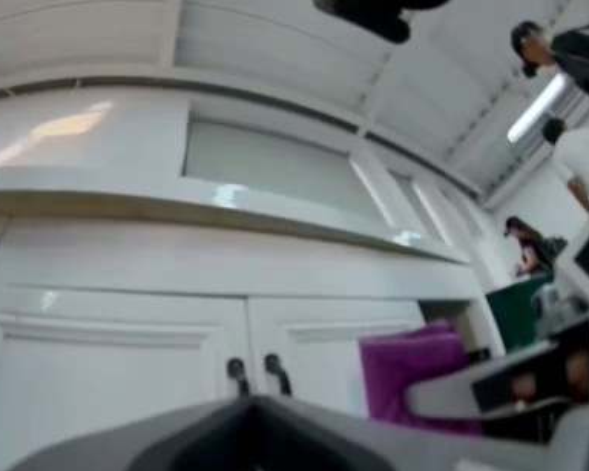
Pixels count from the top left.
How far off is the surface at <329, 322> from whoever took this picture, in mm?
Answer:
261mm
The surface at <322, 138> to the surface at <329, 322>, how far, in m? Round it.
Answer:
2.30m
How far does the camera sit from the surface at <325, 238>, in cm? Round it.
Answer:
35cm
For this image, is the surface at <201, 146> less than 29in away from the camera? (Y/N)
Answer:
N
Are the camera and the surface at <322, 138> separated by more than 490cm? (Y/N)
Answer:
N
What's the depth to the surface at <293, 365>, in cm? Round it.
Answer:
21cm
